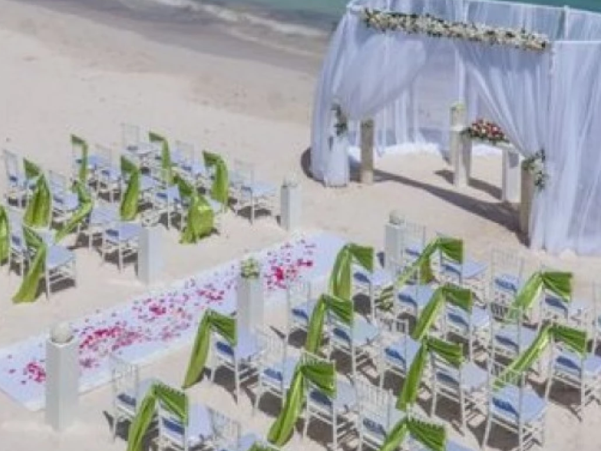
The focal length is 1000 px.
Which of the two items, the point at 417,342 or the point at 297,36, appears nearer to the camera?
the point at 417,342

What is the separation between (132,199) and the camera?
1164cm

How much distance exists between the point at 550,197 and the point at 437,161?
340cm

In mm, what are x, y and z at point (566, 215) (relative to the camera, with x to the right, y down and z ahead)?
(3002, -110, 11293)

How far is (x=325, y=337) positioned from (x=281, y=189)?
3.32 m

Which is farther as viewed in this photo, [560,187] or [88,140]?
[88,140]

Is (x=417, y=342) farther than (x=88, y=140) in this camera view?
No

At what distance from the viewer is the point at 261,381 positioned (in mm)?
8178

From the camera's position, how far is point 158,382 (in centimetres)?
736

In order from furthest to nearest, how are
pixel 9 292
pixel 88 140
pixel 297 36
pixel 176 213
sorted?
pixel 297 36, pixel 88 140, pixel 176 213, pixel 9 292

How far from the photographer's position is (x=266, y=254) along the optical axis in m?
11.2

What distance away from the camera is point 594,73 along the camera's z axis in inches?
426

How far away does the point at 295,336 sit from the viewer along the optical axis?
9668mm

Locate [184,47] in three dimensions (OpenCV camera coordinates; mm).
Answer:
(-2569, -3946, 22031)

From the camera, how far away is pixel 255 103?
17457 mm

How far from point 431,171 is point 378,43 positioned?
2382mm

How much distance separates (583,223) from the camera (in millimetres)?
11334

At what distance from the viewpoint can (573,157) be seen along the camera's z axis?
435 inches

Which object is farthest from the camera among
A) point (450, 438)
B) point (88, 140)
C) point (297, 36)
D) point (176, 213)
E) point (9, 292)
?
point (297, 36)

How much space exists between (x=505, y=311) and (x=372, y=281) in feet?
4.47

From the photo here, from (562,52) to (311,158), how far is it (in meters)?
4.21

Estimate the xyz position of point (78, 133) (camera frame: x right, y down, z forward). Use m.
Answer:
(-3.40, -1.41, 15.33)

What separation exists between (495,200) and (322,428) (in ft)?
19.4
